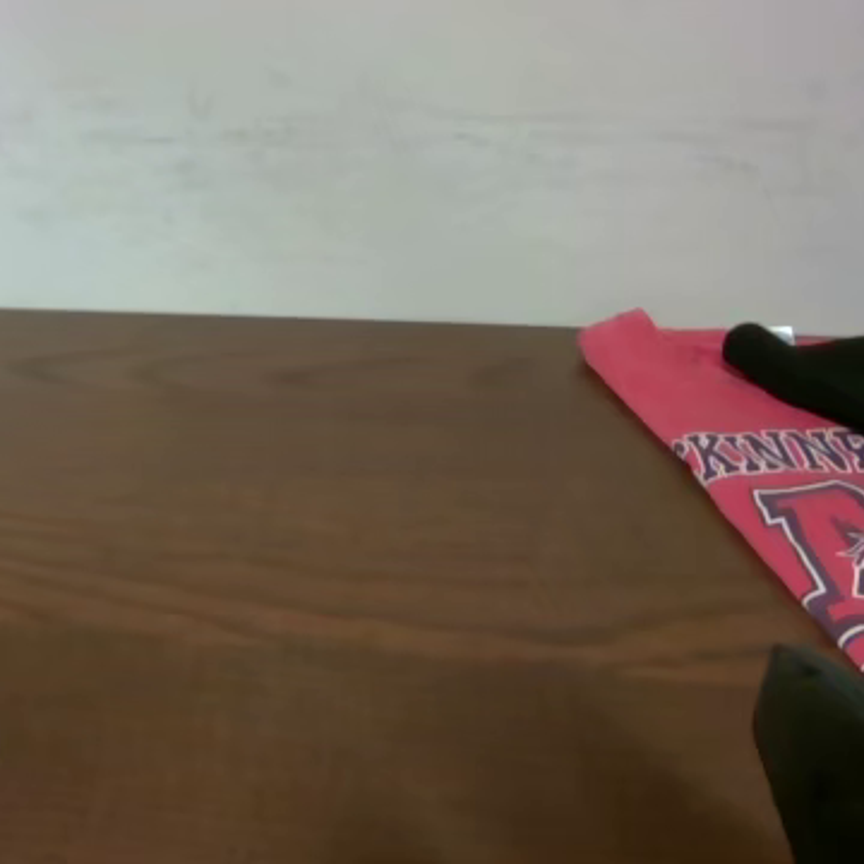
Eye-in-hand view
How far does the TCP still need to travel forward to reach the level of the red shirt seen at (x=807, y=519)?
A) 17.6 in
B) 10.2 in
B
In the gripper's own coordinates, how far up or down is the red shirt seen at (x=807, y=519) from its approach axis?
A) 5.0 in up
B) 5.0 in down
B
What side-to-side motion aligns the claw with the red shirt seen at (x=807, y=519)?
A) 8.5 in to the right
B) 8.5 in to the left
A
